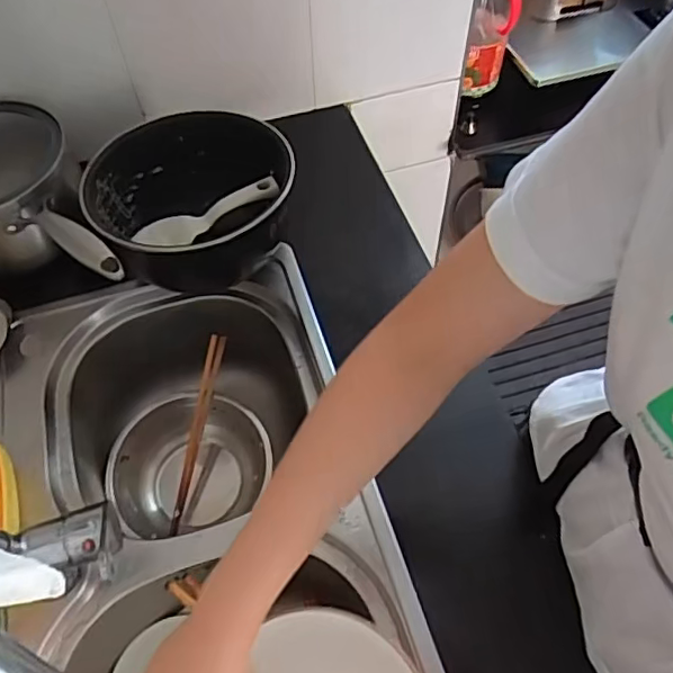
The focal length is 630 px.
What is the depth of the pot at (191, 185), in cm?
75.5
